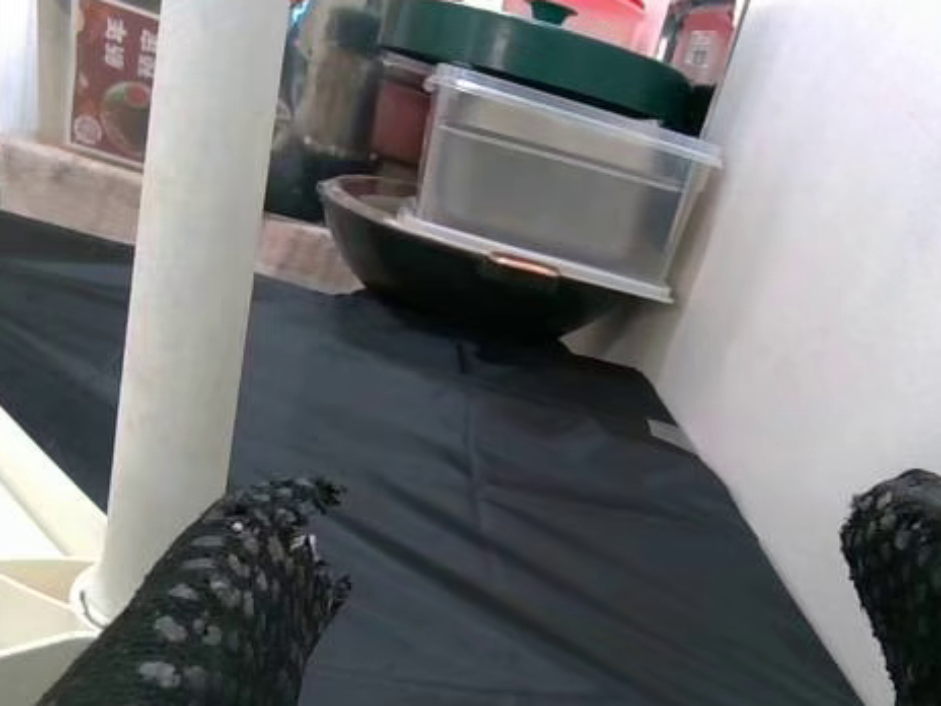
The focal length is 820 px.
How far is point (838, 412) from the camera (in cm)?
54.2
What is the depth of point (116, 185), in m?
1.10
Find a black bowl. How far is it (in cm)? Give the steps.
Pixel: (487, 295)
Edge pixels: (324, 206), (573, 330)
Size in pixels = √((573 − 324)² + (330 − 206)²) = 278 px
Physical size ≈ 30.4 cm
Depth = focal length × physical size ÷ size in pixels = 820 × 30.4 ÷ 278 = 89.7 cm
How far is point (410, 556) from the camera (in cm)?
43.6
